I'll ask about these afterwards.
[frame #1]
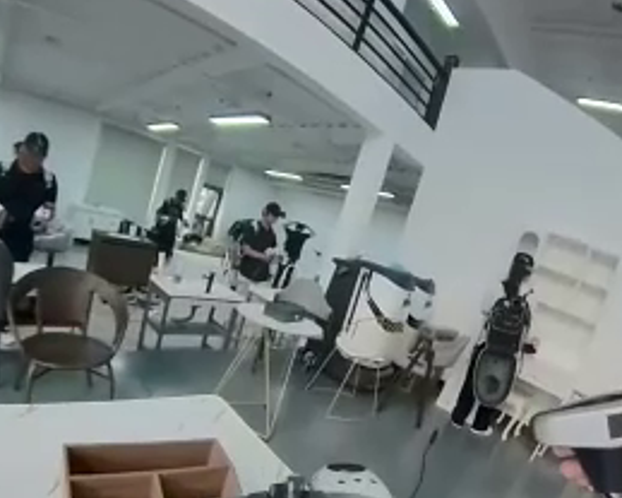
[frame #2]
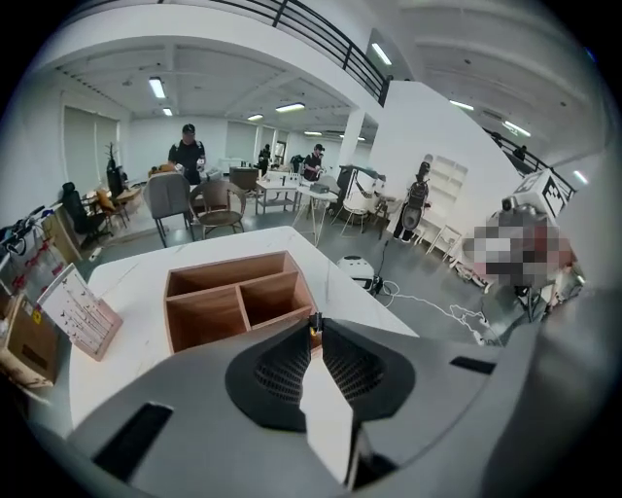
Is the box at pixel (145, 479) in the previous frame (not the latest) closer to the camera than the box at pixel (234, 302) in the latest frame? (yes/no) No
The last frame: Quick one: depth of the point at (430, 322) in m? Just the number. 1.21
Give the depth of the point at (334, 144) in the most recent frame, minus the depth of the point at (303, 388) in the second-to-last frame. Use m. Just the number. 1.59
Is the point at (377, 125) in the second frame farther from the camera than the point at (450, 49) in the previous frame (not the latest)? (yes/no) No
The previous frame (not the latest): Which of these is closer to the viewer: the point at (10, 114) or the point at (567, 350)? point at (567, 350)
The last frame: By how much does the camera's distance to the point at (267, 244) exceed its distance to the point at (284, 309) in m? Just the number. 0.19
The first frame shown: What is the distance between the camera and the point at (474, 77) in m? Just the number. 4.16
